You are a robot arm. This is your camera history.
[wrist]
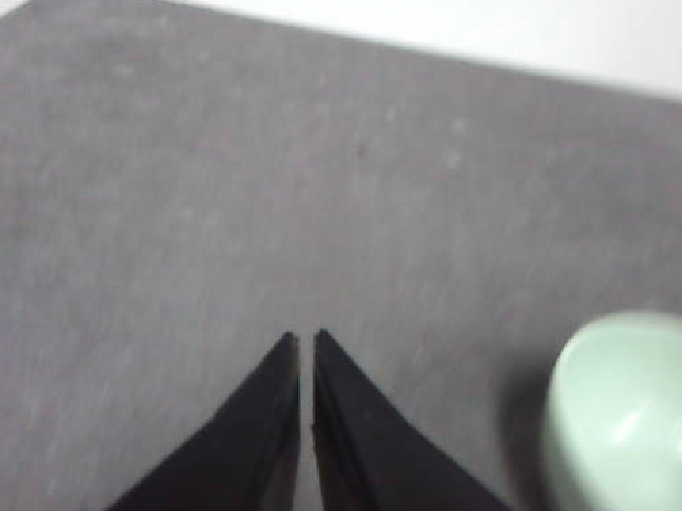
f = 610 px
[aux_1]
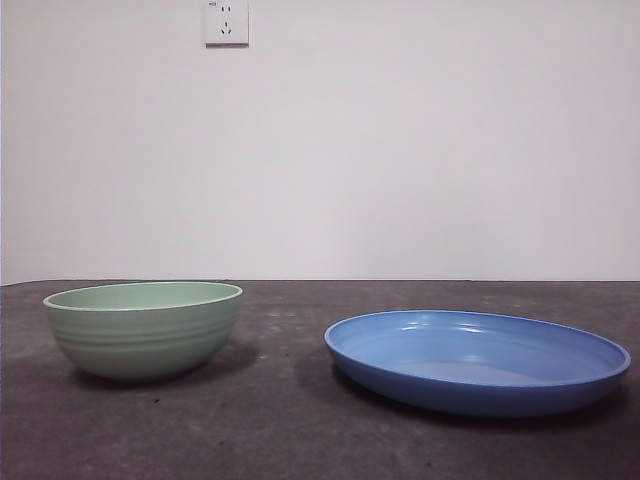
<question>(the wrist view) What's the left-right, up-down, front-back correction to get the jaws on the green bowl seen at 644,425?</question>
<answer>Right by 15.9 cm, down by 13.2 cm, forward by 13.4 cm.</answer>
